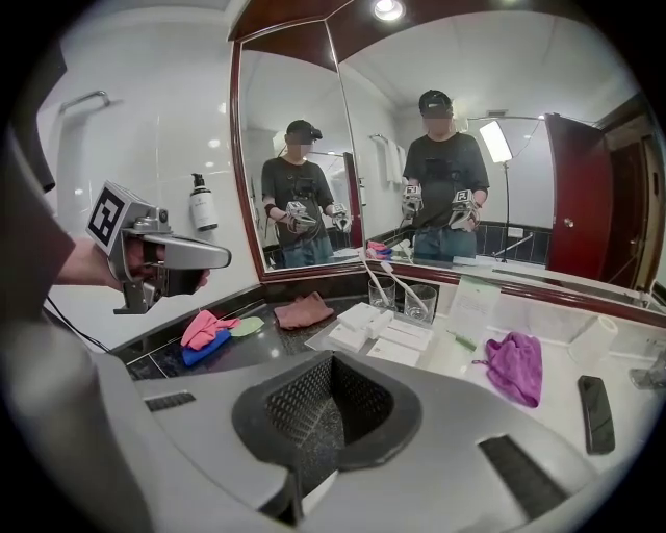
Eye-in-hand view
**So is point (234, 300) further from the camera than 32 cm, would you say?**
Yes.

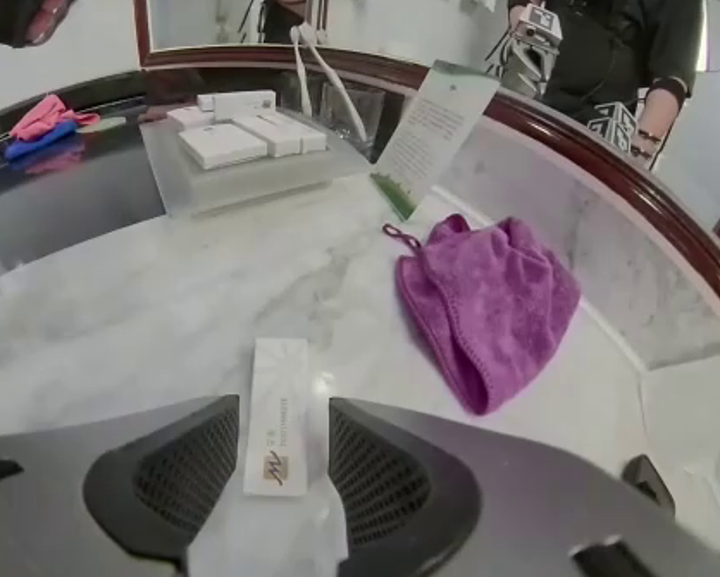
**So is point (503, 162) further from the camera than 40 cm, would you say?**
No.

